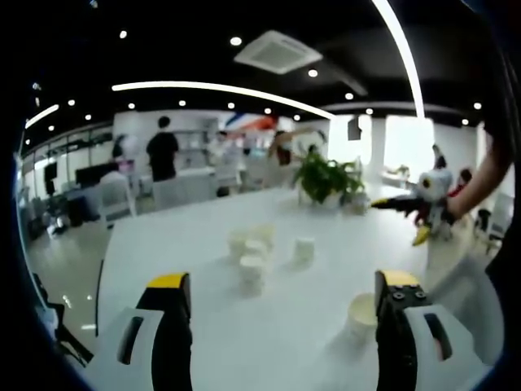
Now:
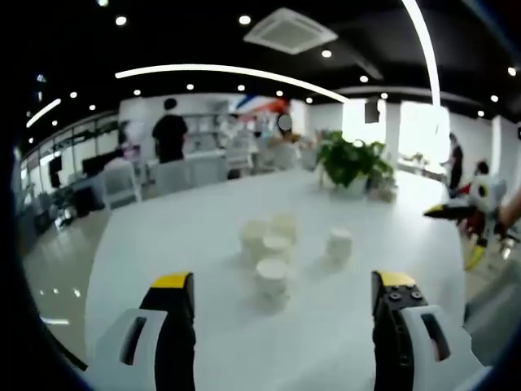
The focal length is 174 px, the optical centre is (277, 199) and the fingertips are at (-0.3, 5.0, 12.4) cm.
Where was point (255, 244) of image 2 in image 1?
[239, 247]
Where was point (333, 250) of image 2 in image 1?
[300, 252]
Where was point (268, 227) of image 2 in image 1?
[250, 233]
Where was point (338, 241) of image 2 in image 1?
[304, 245]
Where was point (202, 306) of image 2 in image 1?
[197, 304]
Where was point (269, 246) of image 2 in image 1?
[250, 247]
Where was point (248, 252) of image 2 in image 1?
[234, 254]
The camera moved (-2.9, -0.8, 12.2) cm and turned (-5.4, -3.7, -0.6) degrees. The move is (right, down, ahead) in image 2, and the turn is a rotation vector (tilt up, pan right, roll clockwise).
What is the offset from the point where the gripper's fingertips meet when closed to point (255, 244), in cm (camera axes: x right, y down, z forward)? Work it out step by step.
Same point in image 1: (239, 247)
Lens distortion: small
With the camera's turn undone = (239, 247) rotated by (5.4, 3.7, 0.6) degrees = (251, 229)
Parallax in y = 229 - 244 = -15 px
Pixels from centre = 229 - 199 = 30 px
Depth = (focal length * move down - pixels from centre * move ahead) / parallax = (174 * (-0.8) - 30 * 12.2) / (-15) = (-139.2 - 366) / (-15) = -505.2 / (-15) = 33.7 cm
Right of the camera ≈ -4.5 cm
Down from the camera ≈ 9.0 cm
Offset = (right, down, depth) - fingertips = (-4.5, 9.0, 33.7) - (-0.3, 5.0, 12.4) = (-4.2, 4.0, 21.3) cm
Between the fingers? no
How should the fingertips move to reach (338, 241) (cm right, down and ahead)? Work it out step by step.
Same point in image 1: (304, 245)
Lens distortion: too large to triangulate
Depth by eye ≈ 33.5 cm
Right of the camera ≈ 12.4 cm
Down from the camera ≈ 8.5 cm
Offset = (right, down, depth) - fingertips = (12.4, 8.5, 33.5) - (-0.3, 5.0, 12.4) = (12.7, 3.5, 21.1) cm
Between the fingers? no
